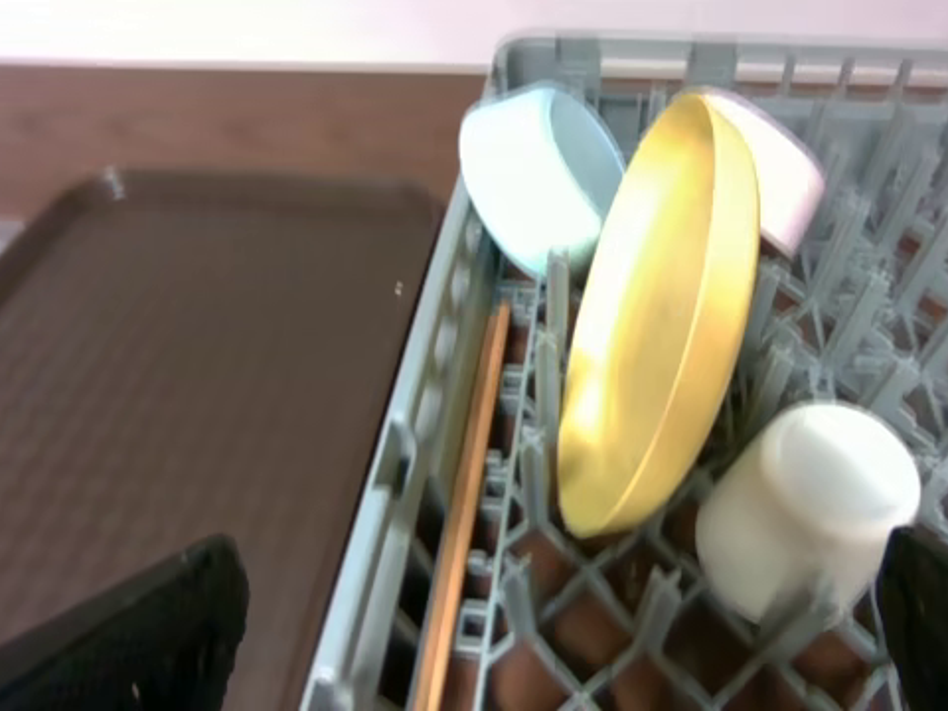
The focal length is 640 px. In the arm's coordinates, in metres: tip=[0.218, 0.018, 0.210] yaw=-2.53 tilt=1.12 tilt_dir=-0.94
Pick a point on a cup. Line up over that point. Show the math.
Cup: pixel (804, 502)
Where the gripper would land: below the image
Gap right in the image ~ 0.087 m
Gap up in the image ~ 0.070 m
Image right, in the arm's axes = (cos(yaw), sin(yaw)) = (cos(-2.53), sin(-2.53)) = (-0.819, -0.574)
Image up, in the arm's axes = (-sin(yaw), cos(yaw)) = (0.574, -0.819)
Move = gap right * image right + gap up * image up = 0.087 * (-0.819, -0.574) + 0.070 * (0.574, -0.819) = (-0.031, -0.107) m
New position = tip + move = (0.218, 0.018) + (-0.031, -0.107) = (0.187, -0.089) m
Length of the move = sqrt((-0.031)**2 + (-0.107)**2) = 0.111 m
Lined up before the move (within 0.02 m)? 0.111 >= 0.02, so no
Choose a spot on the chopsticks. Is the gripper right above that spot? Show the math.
Chopsticks: pixel (467, 502)
Where the gripper would land: below the image
Gap right in the image ~ -0.047 m
Gap up in the image ~ 0.110 m
Image right, in the arm's axes = (cos(yaw), sin(yaw)) = (cos(-2.53), sin(-2.53)) = (-0.819, -0.574)
Image up, in the arm's axes = (-sin(yaw), cos(yaw)) = (0.574, -0.819)
Move = gap right * image right + gap up * image up = -0.047 * (-0.819, -0.574) + 0.110 * (0.574, -0.819) = (0.102, -0.063) m
New position = tip + move = (0.218, 0.018) + (0.102, -0.063) = (0.320, -0.045) m
Length of the move = sqrt(0.102**2 + (-0.063)**2) = 0.120 m
Lined up (within 0.02 m)? 0.120 >= 0.02, so no
